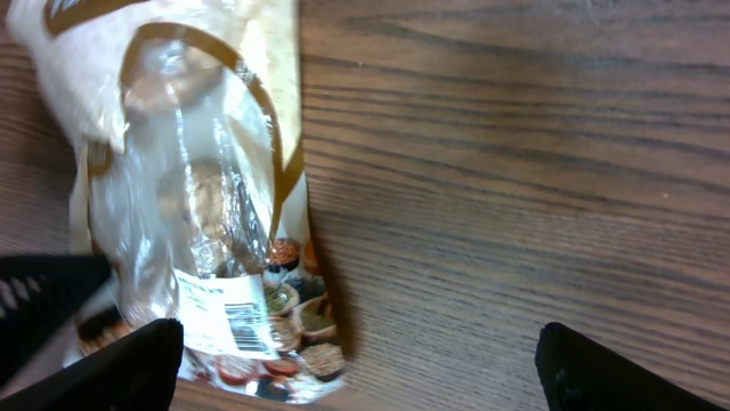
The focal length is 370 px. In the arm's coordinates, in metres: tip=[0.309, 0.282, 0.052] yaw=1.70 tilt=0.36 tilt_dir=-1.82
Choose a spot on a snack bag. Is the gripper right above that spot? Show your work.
Snack bag: at (168, 73)
Where the gripper would land: (410, 250)
Gap right in the image ~ -0.102 m
Gap up in the image ~ 0.068 m
Image right, in the arm's axes = (cos(yaw), sin(yaw)) = (cos(1.70), sin(1.70)) = (-0.129, 0.992)
Image up, in the arm's axes = (-sin(yaw), cos(yaw)) = (-0.992, -0.129)
Move = gap right * image right + gap up * image up = -0.102 * (-0.129, 0.992) + 0.068 * (-0.992, -0.129) = (-0.054, -0.110) m
Goal = tip + move = (0.309, 0.282) + (-0.054, -0.110) = (0.255, 0.172) m
Distance to move = sqrt((-0.054)**2 + (-0.110)**2) = 0.123 m
Lined up (within 0.02 m)? 0.123 >= 0.02, so no
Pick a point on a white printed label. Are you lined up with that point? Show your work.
White printed label: at (221, 313)
Where the gripper would land: (410, 250)
Gap right in the image ~ -0.078 m
Gap up in the image ~ -0.032 m
Image right, in the arm's axes = (cos(yaw), sin(yaw)) = (cos(1.70), sin(1.70)) = (-0.129, 0.992)
Image up, in the arm's axes = (-sin(yaw), cos(yaw)) = (-0.992, -0.129)
Move = gap right * image right + gap up * image up = -0.078 * (-0.129, 0.992) + (-0.032) * (-0.992, -0.129) = (0.042, -0.073) m
Goal = tip + move = (0.309, 0.282) + (0.042, -0.073) = (0.351, 0.209) m
Distance to move = sqrt(0.042**2 + (-0.073)**2) = 0.084 m
Lined up (within 0.02 m)? 0.084 >= 0.02, so no
